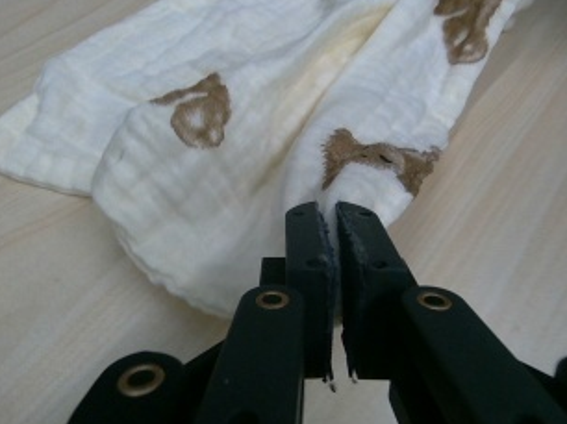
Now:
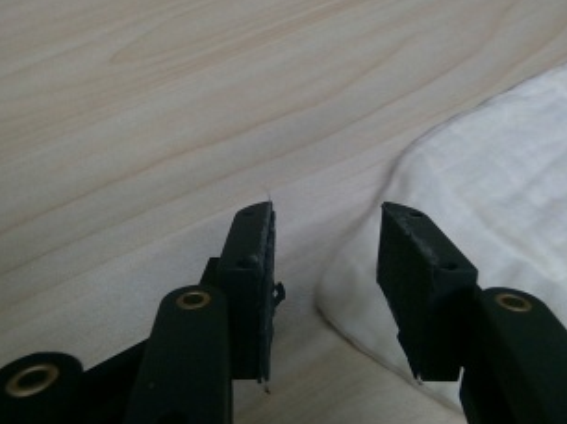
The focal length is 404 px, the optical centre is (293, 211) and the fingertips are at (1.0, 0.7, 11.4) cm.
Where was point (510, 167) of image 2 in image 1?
[133, 56]
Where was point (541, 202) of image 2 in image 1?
[153, 72]
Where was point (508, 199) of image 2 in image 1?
[127, 74]
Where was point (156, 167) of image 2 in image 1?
out of view
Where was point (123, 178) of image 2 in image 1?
out of view
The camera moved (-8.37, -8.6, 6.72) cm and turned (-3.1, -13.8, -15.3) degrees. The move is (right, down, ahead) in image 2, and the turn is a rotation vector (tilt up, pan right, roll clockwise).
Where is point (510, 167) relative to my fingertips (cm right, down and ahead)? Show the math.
Same point in image 1: (133, 56)
Lens distortion: small
With the camera's turn undone = (133, 56) rotated by (3.1, 13.8, 15.3) degrees = (281, 16)
Parallax in x = 281 − 510 = -229 px
Pixels from centre = 281 − 293 = -12 px
Depth = (focal length × move right − pixels from centre × move ahead) / parallax = (404 × (-8.37) − (-12) × 6.72) / (-229) = (-3381.48 − (-80.64)) / (-229) = -3300.84 / (-229) = 14.4 cm
Right of the camera = (x − centre x) × depth / focal length = (510 − 293) × 14.4 / 404 = 7.7 cm
Down from the camera = (y − centre y) × depth / focal length = (167 − 211) × 14.4 / 404 = -1.6 cm
Offset = (right, down, depth) − fingertips = (7.7, -1.6, 14.4) − (1.0, 0.7, 11.4) = (6.7, -2.3, 3.0) cm
Would closing now pinch that exact spot? no
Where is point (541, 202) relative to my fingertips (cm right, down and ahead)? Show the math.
Same point in image 1: (153, 72)
Lens distortion: small
With the camera's turn undone = (153, 72) rotated by (3.1, 13.8, 15.3) degrees = (295, 35)
Parallax in x = 295 − 541 = -246 px
Pixels from centre = 295 − 293 = 2 px
Depth = (focal length × move right − pixels from centre × move ahead) / parallax = (404 × (-8.37) − 2 × 6.72) / (-246) = (-3381.48 − 13.44) / (-246) = -3394.92 / (-246) = 13.8 cm
Right of the camera = (x − centre x) × depth / focal length = (541 − 293) × 13.8 / 404 = 8.5 cm
Down from the camera = (y − centre y) × depth / focal length = (202 − 211) × 13.8 / 404 = -0.3 cm
Offset = (right, down, depth) − fingertips = (8.5, -0.3, 13.8) − (1.0, 0.7, 11.4) = (7.5, -1.0, 2.4) cm
Would closing now pinch that exact spot? no
